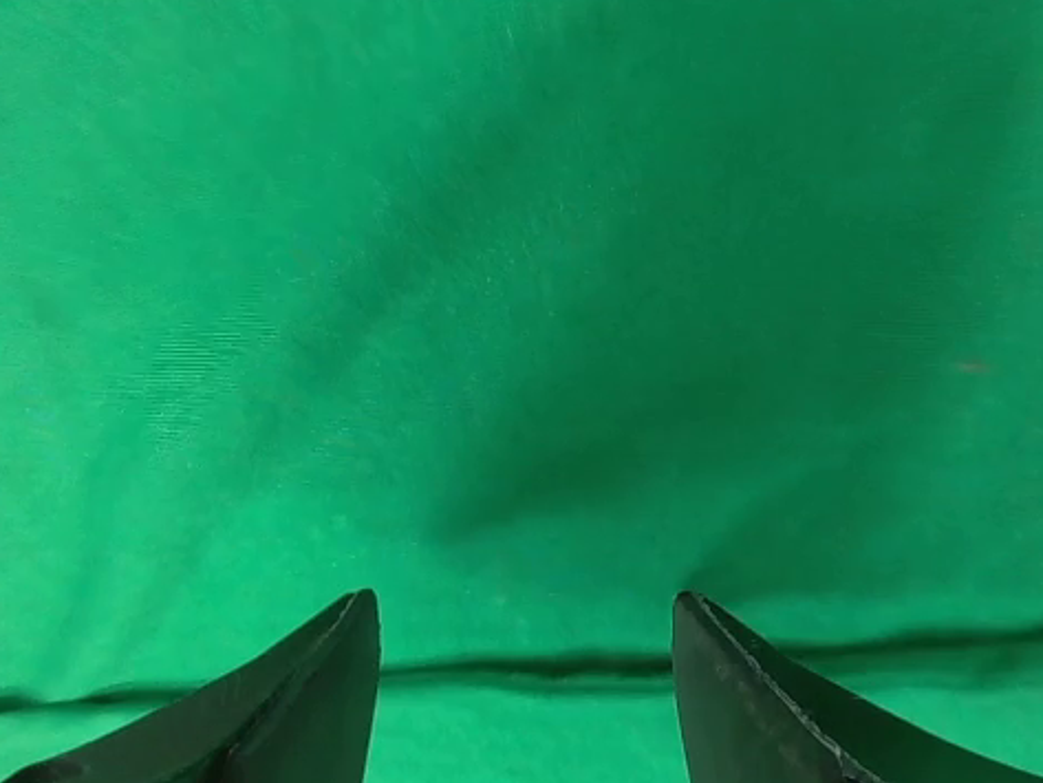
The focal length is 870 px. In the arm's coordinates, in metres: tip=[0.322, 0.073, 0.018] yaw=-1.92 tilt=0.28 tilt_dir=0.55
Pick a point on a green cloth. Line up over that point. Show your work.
Green cloth: at (530, 303)
Spot straight below the gripper: (540, 560)
Offset right in the picture: about -0.001 m
Offset up in the picture: about 0.053 m
Picture right, in the arm's axes = (cos(yaw), sin(yaw)) = (cos(-1.92), sin(-1.92)) = (-0.342, -0.940)
Picture up, in the arm's axes = (-sin(yaw), cos(yaw)) = (0.940, -0.342)
Move = offset right * picture right + offset up * picture up = -0.001 * (-0.342, -0.940) + 0.053 * (0.940, -0.342) = (0.050, -0.017) m
New position = tip + move = (0.322, 0.073) + (0.050, -0.017) = (0.372, 0.056) m
Distance to move = sqrt(0.050^2 + (-0.017)^2) = 0.053 m
Lined up before the move (within 0.02 m)? 0.053 >= 0.02, so no
